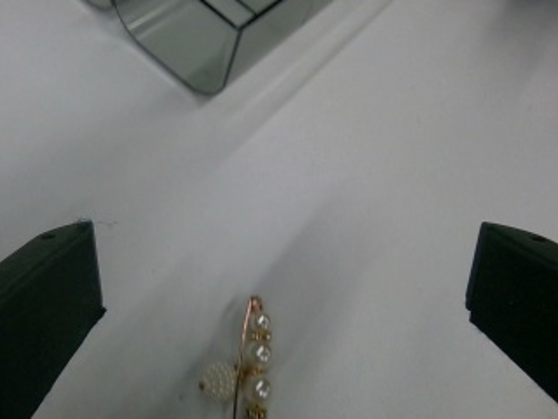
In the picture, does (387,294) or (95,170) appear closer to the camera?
(95,170)

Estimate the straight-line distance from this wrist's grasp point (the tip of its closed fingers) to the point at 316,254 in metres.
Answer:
0.044

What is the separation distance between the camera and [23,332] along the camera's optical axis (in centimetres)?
5.8

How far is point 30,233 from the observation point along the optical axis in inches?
4.72

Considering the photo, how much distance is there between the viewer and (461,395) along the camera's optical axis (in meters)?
0.151

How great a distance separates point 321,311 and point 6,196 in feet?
0.393

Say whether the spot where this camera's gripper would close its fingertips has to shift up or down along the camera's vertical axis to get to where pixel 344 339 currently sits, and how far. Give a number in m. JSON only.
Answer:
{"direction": "down", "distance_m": 0.042}

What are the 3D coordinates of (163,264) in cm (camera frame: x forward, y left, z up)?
(13.1, 4.1, -1.9)

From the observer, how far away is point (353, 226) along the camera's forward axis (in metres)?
0.164

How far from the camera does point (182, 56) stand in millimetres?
152

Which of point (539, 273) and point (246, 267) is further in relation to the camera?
point (246, 267)

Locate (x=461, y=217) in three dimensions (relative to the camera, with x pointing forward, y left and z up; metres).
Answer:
(0.186, -0.086, -0.004)

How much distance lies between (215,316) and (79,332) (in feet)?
0.197

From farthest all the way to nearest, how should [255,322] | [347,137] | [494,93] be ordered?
[494,93], [347,137], [255,322]

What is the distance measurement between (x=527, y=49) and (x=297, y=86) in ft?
0.592

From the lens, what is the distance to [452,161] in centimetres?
19.9

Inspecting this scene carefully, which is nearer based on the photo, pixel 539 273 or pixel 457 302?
pixel 539 273

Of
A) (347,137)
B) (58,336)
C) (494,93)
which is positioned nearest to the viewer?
(58,336)

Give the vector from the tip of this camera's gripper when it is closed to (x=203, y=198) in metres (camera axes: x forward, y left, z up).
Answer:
(0.032, 0.031, 0.011)

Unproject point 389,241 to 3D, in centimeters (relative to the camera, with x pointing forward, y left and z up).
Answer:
(16.7, -4.7, -1.4)

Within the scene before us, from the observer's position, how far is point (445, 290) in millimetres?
167

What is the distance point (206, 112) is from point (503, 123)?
0.170 meters

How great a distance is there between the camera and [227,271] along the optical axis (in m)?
0.138

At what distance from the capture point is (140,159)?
0.143 meters

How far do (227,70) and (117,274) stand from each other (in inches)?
3.34

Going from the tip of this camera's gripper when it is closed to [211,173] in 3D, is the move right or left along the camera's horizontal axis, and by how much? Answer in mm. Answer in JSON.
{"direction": "left", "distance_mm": 28}

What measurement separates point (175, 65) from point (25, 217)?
85 millimetres
